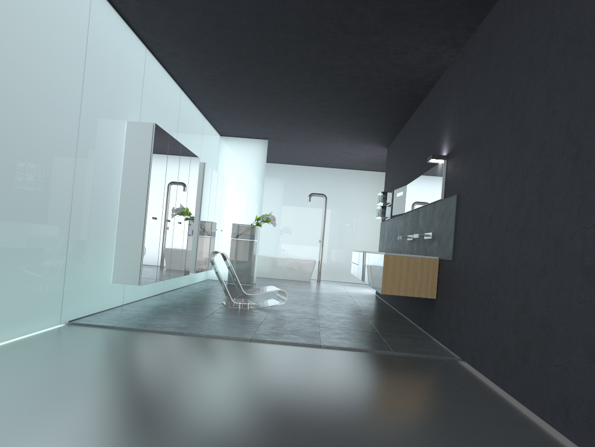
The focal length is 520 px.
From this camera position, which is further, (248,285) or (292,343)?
(248,285)

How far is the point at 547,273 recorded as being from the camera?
12.2ft

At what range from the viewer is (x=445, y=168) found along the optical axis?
22.9 feet

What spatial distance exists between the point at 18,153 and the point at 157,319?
2695 millimetres

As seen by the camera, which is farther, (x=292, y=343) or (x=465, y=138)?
(x=465, y=138)

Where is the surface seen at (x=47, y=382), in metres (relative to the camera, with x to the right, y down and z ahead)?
(-1.74, 1.02, 3.59)

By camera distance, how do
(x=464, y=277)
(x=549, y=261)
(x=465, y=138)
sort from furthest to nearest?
(x=465, y=138) > (x=464, y=277) > (x=549, y=261)

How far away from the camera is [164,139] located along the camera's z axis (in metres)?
7.46

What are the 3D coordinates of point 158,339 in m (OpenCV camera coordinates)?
(-1.44, 1.09, 5.36)

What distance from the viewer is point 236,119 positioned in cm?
1154

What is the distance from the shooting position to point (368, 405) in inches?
144

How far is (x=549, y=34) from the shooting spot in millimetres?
4015

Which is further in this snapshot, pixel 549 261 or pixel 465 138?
pixel 465 138

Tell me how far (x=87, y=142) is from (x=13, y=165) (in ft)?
4.81

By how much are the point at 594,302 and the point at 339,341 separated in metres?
3.35

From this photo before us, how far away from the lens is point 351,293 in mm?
13117

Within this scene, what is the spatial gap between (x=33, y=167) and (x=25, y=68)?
88cm

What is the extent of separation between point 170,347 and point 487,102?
13.5ft

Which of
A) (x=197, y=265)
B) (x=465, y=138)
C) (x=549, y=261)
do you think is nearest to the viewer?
(x=549, y=261)

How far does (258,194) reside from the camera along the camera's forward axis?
44.2ft

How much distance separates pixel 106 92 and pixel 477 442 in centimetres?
556

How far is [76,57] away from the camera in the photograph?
5485 millimetres

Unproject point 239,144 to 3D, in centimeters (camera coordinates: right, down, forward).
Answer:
(-152, -237, 1351)
